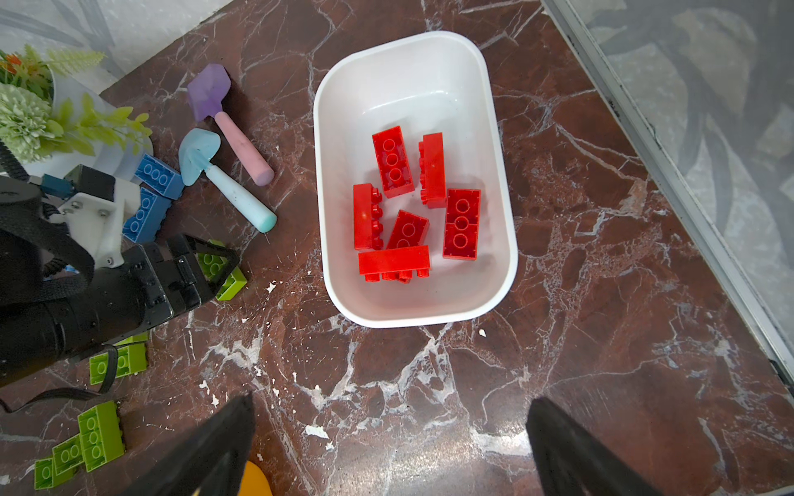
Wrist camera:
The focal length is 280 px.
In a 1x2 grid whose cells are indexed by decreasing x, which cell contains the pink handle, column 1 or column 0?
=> Column 1
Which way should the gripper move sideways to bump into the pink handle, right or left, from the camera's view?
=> Left
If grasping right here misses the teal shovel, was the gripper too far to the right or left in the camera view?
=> Right
